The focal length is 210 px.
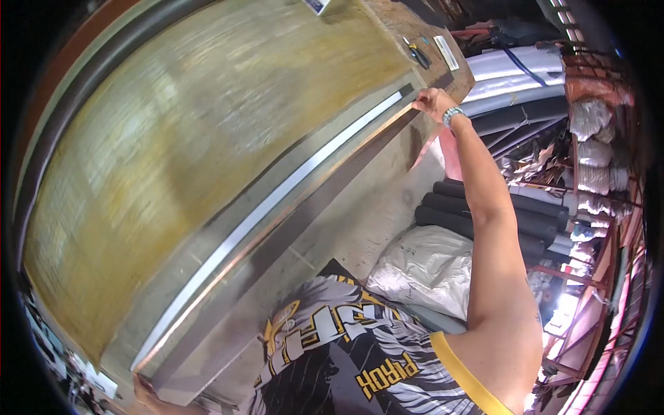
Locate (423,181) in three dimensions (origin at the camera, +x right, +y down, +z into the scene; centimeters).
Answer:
(84.8, -32.1, 188.6)

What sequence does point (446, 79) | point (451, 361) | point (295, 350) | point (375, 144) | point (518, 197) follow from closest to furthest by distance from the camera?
1. point (451, 361)
2. point (295, 350)
3. point (375, 144)
4. point (446, 79)
5. point (518, 197)

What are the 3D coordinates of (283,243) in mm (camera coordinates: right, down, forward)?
(-115, 63, 467)

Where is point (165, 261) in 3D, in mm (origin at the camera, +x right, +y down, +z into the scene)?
(-352, 95, 332)

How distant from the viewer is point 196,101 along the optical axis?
0.324 m

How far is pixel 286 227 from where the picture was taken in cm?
46.3

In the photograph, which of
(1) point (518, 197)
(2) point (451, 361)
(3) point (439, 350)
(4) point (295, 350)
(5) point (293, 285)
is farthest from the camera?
(1) point (518, 197)

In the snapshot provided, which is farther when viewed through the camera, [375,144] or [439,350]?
[375,144]

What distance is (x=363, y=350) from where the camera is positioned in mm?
197

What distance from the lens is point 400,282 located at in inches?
55.53

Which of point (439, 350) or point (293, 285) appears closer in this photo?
point (439, 350)

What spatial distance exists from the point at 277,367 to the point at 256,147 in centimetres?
39.7

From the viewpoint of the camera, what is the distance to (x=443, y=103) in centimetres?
37.9

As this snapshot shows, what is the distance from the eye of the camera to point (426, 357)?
16.7 centimetres

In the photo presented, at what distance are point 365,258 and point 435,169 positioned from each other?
117.4 cm

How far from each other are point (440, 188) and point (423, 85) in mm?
1439

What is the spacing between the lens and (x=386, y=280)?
1.474m

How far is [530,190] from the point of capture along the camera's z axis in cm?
133.5

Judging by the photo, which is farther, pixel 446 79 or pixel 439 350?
pixel 446 79

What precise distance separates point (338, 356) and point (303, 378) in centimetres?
5.0

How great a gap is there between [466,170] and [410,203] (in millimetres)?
1515

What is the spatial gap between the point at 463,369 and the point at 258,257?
16.75 inches

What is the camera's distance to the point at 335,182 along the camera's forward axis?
0.502 metres
